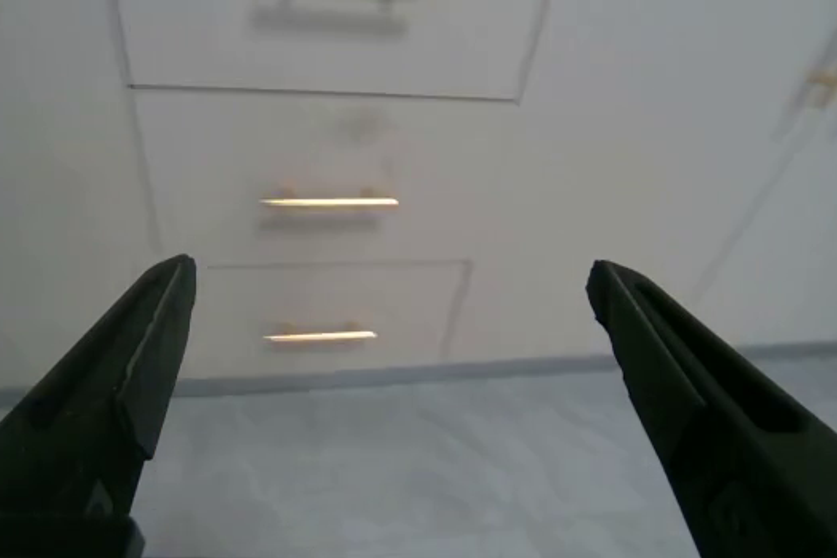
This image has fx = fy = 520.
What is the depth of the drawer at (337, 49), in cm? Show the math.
Real span ≈ 41.0 cm
Edges: (126, 49), (528, 49)
Span in the image = 528 - 126 = 402 px
Depth = focal length * real span / span in the image = 520 * 41.0 / 402 = 53.0 cm
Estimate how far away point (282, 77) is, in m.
0.535
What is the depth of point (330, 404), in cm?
87.2
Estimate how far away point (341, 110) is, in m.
0.571
